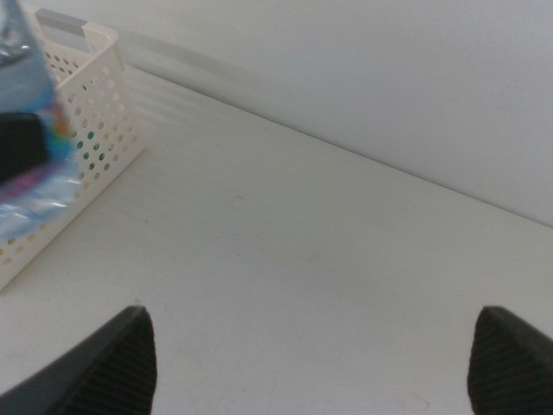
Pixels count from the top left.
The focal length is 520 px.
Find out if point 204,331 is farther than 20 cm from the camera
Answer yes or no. yes
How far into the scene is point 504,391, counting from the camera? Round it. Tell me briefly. 10 cm or so.
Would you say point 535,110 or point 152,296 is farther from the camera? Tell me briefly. Point 152,296 is the more distant one.
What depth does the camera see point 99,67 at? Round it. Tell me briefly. Depth: 50 cm.
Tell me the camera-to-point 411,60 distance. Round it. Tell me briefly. Around 45 cm.
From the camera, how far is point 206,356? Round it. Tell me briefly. About 44 cm.
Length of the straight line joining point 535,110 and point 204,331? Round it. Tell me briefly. Around 33 cm.
